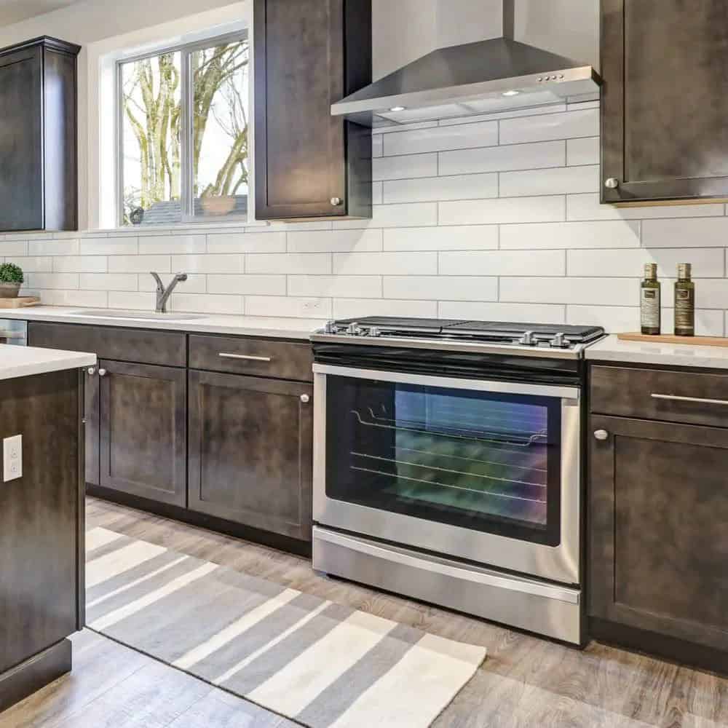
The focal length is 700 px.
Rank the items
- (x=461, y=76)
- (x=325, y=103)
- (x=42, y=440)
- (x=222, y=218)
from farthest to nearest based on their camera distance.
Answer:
1. (x=222, y=218)
2. (x=325, y=103)
3. (x=461, y=76)
4. (x=42, y=440)

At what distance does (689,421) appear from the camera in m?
2.01

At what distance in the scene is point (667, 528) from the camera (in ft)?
6.80

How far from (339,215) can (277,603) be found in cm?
163

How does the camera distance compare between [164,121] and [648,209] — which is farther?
[164,121]

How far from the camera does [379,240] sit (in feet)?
10.6

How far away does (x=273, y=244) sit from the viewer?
3582 millimetres

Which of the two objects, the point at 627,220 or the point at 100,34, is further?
the point at 100,34

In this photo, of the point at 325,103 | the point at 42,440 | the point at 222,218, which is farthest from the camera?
the point at 222,218

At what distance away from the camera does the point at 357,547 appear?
2.64 metres

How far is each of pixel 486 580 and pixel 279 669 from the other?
74 cm

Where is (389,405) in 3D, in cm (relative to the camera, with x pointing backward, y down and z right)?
(-254, 15, 9)

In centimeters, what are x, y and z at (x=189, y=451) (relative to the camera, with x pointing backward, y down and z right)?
(-314, 39, -78)

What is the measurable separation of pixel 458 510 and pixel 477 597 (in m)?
0.30

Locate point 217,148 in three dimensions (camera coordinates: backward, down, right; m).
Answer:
(-3.88, -1.19, -0.81)

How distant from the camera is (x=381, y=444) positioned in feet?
8.47

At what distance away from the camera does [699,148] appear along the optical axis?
86.4 inches

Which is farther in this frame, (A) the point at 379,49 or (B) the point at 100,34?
(B) the point at 100,34

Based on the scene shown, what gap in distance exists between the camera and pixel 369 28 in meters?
3.13

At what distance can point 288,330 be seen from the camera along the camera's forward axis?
2822 mm

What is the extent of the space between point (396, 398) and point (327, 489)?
48cm

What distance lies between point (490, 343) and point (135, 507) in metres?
2.08

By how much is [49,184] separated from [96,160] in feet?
1.01
